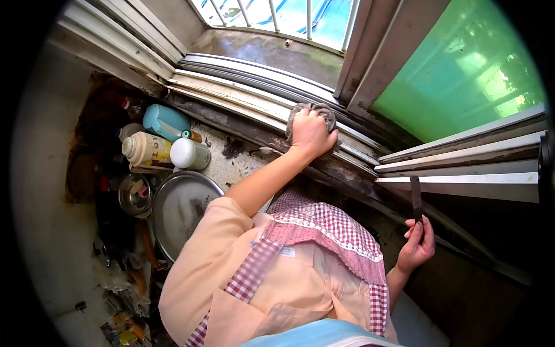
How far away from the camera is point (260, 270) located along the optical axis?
189 millimetres

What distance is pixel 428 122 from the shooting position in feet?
0.974

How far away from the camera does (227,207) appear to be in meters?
0.305

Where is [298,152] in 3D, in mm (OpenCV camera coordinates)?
(34, -48, 349)

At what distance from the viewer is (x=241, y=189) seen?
330 mm

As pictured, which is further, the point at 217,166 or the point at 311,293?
the point at 217,166

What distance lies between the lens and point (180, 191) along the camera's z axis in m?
0.622

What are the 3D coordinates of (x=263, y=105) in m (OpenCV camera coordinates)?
(-0.047, -0.191, 0.444)

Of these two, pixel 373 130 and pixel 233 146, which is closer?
pixel 373 130

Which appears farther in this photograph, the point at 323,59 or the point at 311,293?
the point at 323,59

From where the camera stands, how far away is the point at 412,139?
365 mm

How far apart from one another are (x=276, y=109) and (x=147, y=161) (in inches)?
17.99

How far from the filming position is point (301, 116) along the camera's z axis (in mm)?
362

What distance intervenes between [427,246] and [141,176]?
0.938 metres

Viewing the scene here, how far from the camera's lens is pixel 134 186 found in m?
0.584

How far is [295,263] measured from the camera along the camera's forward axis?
21.0 cm

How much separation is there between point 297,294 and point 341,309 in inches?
2.32

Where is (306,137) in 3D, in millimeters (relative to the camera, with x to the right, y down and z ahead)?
(50, -80, 350)

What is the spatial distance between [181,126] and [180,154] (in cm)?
17.2

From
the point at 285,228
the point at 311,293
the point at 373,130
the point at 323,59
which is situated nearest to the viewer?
the point at 311,293

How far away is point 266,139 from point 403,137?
0.379 metres

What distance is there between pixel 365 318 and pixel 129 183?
0.887m

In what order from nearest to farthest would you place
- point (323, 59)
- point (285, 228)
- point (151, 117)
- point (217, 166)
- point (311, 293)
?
point (311, 293) → point (285, 228) → point (323, 59) → point (151, 117) → point (217, 166)
